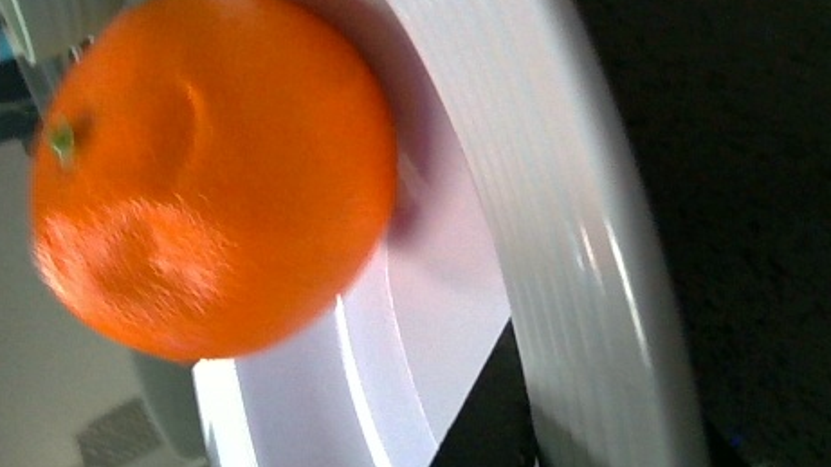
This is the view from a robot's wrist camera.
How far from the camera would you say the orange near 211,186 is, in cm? roughly 11.8 centimetres
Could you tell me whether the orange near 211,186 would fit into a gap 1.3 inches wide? no
